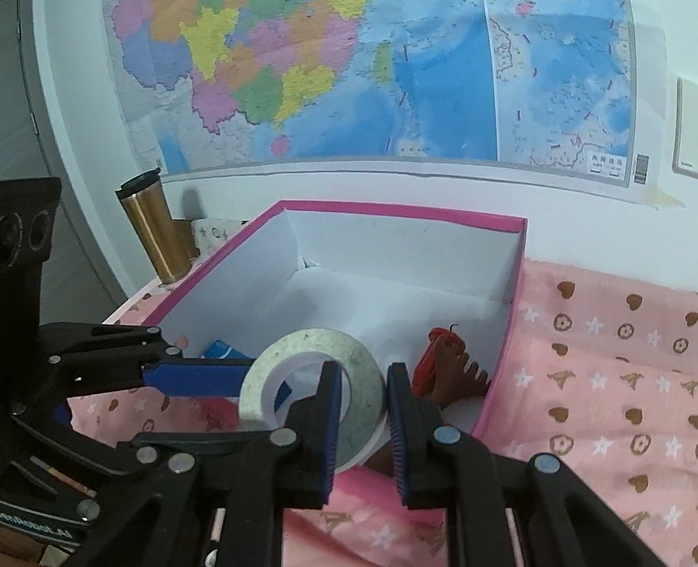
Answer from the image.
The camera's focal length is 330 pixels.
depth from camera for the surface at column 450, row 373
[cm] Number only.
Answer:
25
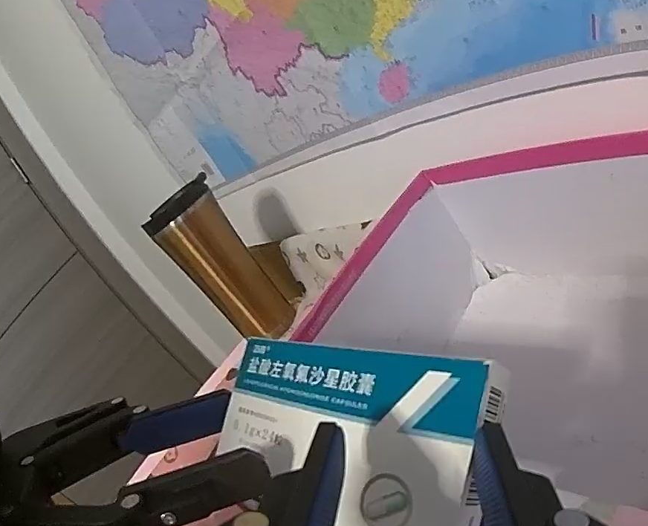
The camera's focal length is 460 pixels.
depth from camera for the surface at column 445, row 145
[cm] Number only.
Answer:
34
